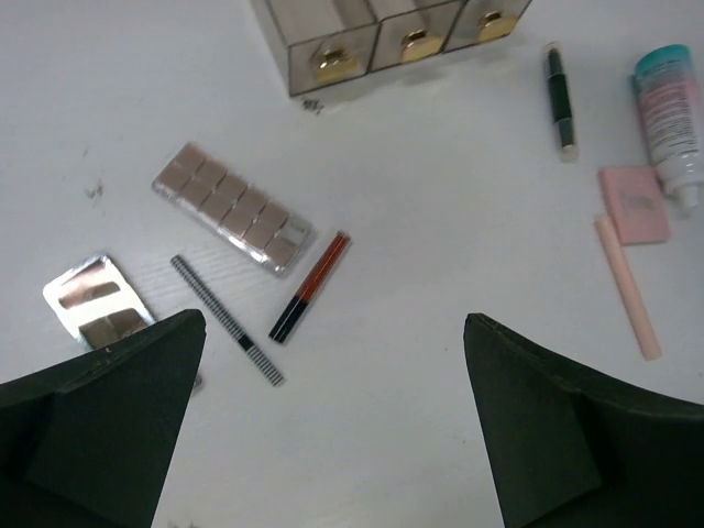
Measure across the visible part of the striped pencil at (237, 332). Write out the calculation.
Actual size: about 13.1 cm
Opposite edges: (174, 256), (280, 384)
Apparent size = sqrt((280 - 174)^2 + (384 - 256)^2) = 166 px
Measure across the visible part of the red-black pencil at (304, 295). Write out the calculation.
Actual size: about 10.1 cm
Opposite edges: (275, 340), (345, 234)
Apparent size = sqrt((345 - 275)^2 + (340 - 234)^2) = 127 px
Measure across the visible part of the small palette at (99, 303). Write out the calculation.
Actual size: about 5.5 cm
Opposite edges: (65, 327), (129, 284)
Apparent size = sqrt((129 - 65)^2 + (327 - 284)^2) = 77 px
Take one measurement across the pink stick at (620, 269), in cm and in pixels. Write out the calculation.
Actual size: about 13.4 cm
Opposite edges: (601, 216), (654, 359)
Apparent size = sqrt((654 - 601)^2 + (359 - 216)^2) = 153 px
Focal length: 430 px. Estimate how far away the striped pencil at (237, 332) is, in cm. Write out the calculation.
Depth = focal length * actual size / apparent size = 430 * 13.1 / 166 = 33.9 cm
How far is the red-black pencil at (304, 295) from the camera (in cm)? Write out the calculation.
Depth = focal length * actual size / apparent size = 430 * 10.1 / 127 = 34.2 cm
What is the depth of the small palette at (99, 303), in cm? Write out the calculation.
Depth = focal length * actual size / apparent size = 430 * 5.5 / 77 = 30.7 cm
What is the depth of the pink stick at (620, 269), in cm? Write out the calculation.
Depth = focal length * actual size / apparent size = 430 * 13.4 / 153 = 37.7 cm
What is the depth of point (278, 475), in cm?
31.8
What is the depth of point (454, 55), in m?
0.419
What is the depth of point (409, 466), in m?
0.330
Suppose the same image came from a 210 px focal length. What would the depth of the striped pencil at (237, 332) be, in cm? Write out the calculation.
Depth = focal length * actual size / apparent size = 210 * 13.1 / 166 = 16.6 cm
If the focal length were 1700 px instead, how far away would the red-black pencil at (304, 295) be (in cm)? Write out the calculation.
Depth = focal length * actual size / apparent size = 1700 * 10.1 / 127 = 135.2 cm
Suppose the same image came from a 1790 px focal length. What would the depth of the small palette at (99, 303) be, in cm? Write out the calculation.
Depth = focal length * actual size / apparent size = 1790 * 5.5 / 77 = 127.9 cm
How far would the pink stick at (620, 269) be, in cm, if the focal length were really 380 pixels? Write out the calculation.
Depth = focal length * actual size / apparent size = 380 * 13.4 / 153 = 33.3 cm
